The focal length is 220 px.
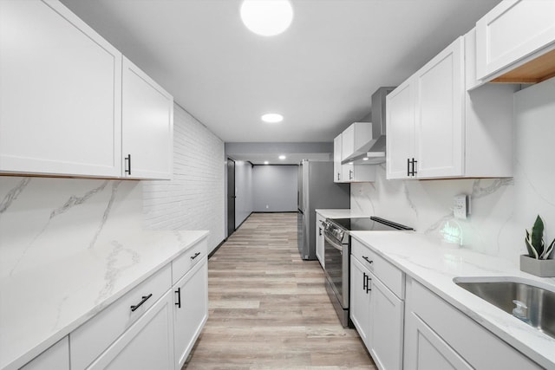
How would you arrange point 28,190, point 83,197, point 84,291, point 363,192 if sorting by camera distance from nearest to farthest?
point 84,291
point 28,190
point 83,197
point 363,192

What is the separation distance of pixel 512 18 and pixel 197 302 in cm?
252

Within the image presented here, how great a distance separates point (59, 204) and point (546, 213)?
8.68ft

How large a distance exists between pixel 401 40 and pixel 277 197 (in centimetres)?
880

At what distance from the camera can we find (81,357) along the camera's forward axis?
2.46ft

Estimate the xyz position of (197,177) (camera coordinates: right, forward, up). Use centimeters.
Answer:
(-132, 362, 13)

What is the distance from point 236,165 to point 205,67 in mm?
5094

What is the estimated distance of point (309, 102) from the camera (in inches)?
109

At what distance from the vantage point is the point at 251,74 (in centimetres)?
203

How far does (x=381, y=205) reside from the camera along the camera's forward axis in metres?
2.99

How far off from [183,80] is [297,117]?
1.72m

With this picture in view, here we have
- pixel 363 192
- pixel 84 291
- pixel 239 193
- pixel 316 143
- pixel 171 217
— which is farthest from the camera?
pixel 239 193

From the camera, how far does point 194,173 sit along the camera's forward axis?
11.5 ft

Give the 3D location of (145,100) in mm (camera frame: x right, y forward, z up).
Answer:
(-961, 1604, 618)

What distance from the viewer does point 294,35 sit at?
1489 millimetres

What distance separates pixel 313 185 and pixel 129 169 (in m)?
3.08

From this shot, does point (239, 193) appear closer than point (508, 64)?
No

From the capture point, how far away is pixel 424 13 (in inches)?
51.5

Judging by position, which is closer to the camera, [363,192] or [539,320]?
[539,320]

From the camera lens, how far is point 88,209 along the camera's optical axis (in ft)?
4.99

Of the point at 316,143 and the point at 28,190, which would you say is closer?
the point at 28,190

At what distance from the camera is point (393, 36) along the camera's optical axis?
5.01 ft

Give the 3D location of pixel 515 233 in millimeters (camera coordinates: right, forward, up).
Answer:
(1345, 1246, -274)
